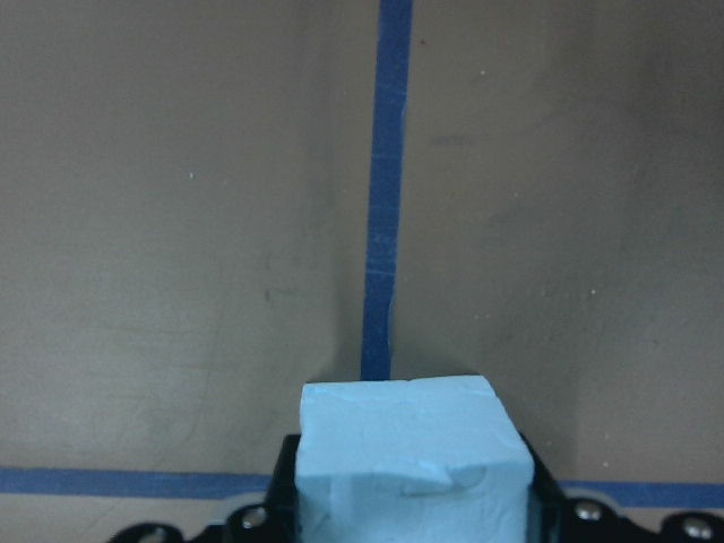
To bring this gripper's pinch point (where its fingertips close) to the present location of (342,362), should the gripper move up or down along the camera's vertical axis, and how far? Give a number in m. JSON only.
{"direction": "up", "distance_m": 0.027}

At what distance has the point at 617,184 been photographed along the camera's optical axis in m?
0.169

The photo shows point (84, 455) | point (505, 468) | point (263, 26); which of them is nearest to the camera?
point (505, 468)

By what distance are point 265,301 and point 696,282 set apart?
14.3cm

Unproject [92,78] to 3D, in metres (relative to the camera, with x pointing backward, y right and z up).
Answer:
(-0.159, -0.082, 0.058)

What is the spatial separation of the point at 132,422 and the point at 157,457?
0.59 inches

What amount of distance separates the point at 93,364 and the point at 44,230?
0.046 metres

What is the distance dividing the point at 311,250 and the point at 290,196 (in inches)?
0.73

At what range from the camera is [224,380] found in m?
0.176

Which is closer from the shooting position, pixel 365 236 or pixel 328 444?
pixel 328 444

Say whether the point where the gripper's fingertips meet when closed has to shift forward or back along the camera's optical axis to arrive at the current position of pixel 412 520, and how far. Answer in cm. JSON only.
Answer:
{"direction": "back", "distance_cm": 4.0}

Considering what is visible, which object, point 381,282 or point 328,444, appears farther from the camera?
point 381,282

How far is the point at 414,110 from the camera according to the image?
0.535ft

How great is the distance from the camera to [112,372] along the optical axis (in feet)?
0.571

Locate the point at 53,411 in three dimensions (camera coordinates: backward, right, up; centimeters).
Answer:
(-17.5, -10.4, -4.7)

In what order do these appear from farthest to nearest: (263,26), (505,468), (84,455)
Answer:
(84,455) > (263,26) > (505,468)

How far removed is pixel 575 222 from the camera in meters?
0.171

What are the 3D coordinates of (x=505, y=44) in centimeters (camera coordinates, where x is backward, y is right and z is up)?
(-16.1, 4.3, 6.9)

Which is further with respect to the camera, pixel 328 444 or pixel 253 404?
pixel 253 404

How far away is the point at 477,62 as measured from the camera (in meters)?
0.161

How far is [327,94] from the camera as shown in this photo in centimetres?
16.2

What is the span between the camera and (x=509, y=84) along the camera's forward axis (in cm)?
16.3

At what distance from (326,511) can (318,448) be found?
1.5cm

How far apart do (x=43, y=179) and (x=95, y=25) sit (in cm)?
4.9

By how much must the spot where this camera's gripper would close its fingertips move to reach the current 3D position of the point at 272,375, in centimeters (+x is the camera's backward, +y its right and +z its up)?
(-1.6, -4.3, 2.3)

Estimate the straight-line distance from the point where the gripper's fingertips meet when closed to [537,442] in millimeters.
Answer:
54

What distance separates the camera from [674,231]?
6.78 inches
